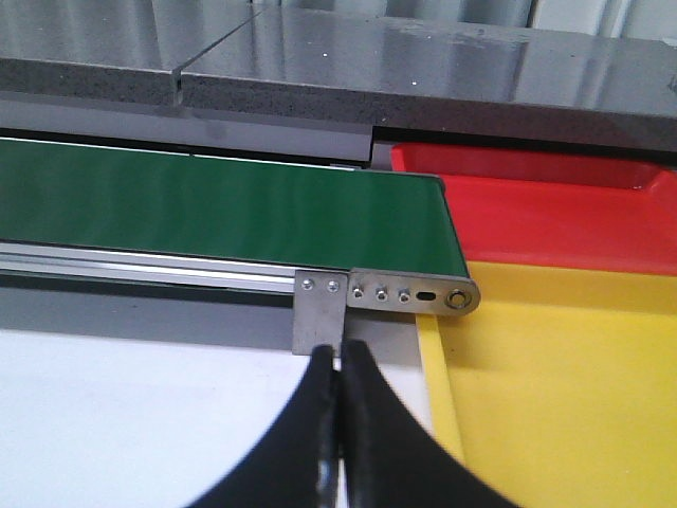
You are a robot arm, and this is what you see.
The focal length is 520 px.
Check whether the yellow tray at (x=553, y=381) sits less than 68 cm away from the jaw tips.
yes

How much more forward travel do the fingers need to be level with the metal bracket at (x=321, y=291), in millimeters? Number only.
194

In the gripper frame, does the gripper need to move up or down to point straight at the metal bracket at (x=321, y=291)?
down

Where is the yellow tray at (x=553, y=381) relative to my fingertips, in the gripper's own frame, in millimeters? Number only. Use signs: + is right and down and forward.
138, 135, 192

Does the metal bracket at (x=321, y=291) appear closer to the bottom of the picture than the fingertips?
no

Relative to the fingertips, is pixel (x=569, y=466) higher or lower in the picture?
lower

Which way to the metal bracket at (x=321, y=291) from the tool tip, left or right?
left

